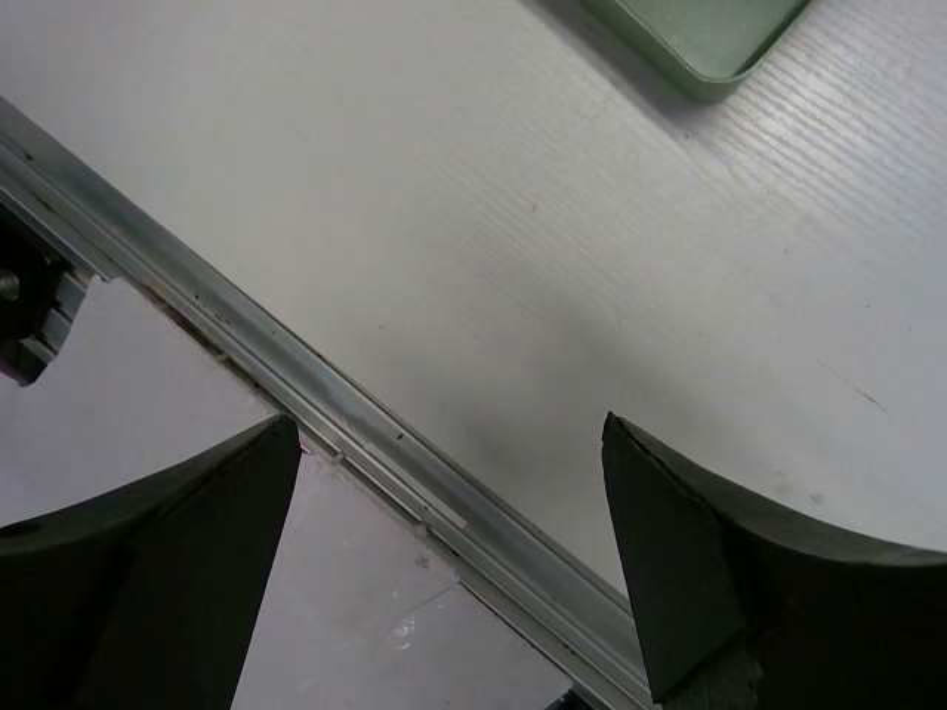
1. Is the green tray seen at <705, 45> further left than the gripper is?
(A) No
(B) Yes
(A)
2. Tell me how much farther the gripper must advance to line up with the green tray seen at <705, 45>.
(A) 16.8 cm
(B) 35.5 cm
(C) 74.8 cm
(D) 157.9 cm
(A)
